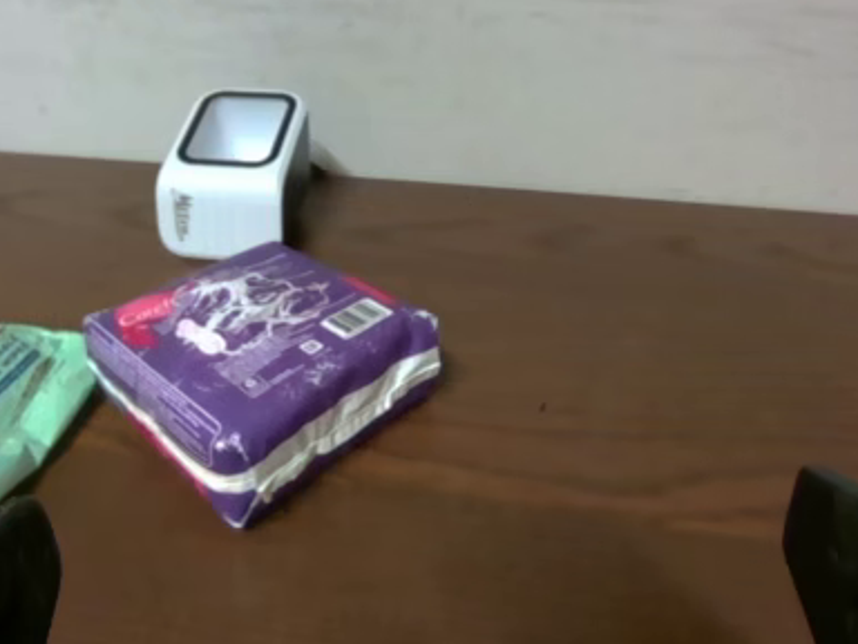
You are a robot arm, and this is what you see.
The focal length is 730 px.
Question: In standard image coordinates, is the x value of the white barcode scanner greater than half the image width?
Answer: no

Question: Treating the image as a 2D array with row 0 at the bottom, is the purple pack in a lower-numbered row than the white barcode scanner?
Answer: yes

Question: Suppose the arm on whichever side of the frame is closer handles the white barcode scanner. Is that the left-side arm?
Answer: yes

